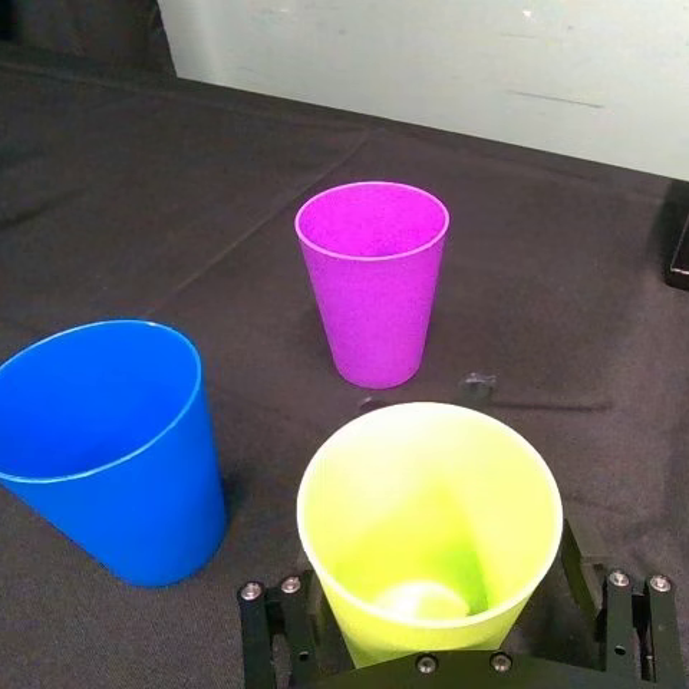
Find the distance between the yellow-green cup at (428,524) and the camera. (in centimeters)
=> 17.7
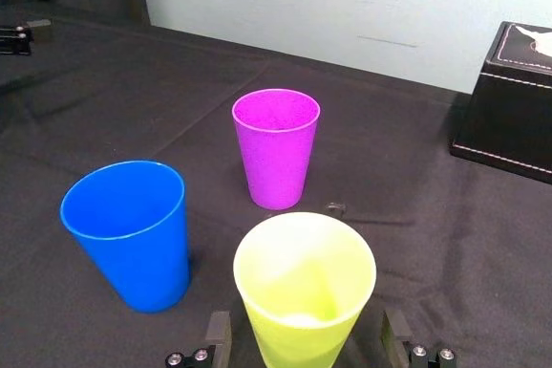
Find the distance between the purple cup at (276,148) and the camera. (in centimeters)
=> 25.9
